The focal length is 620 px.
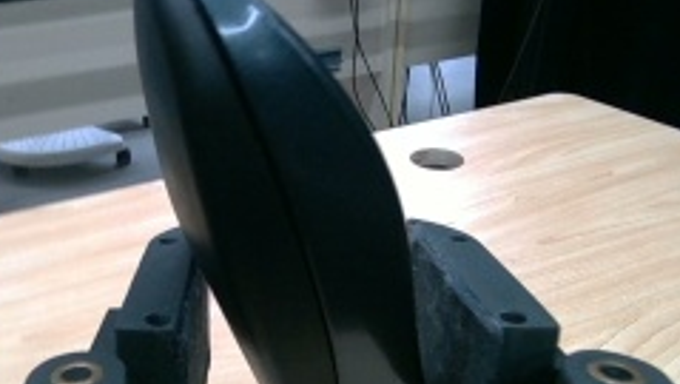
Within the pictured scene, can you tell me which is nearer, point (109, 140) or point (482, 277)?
point (482, 277)

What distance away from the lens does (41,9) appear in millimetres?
1313

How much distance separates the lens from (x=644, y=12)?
153.6 cm

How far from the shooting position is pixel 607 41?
159.1 cm

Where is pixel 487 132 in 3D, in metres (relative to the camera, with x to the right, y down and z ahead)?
(0.149, -0.060, 0.679)

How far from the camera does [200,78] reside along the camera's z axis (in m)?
0.071

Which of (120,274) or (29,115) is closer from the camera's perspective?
(120,274)

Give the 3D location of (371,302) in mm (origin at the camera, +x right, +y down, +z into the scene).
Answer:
(4, 14, 79)

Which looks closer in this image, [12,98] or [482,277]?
[482,277]

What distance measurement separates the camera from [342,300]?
0.077m

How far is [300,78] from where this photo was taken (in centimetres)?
7.2

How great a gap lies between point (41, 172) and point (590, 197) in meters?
1.807

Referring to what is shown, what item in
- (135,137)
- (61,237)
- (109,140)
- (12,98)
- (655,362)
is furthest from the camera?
(135,137)

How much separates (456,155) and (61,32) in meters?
1.096

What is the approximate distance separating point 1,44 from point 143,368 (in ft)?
4.779

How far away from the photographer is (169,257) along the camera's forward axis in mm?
92

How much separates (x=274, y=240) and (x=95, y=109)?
1.546 metres

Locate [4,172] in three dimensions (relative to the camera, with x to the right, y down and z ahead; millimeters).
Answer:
(-1103, -70, 1899)

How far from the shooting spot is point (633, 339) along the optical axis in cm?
38.6

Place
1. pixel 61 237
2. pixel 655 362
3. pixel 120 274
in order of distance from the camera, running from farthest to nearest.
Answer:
pixel 61 237, pixel 120 274, pixel 655 362

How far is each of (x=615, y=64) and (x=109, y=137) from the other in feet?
4.735

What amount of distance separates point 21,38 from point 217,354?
1.228m

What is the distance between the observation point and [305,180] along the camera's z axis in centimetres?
7.2
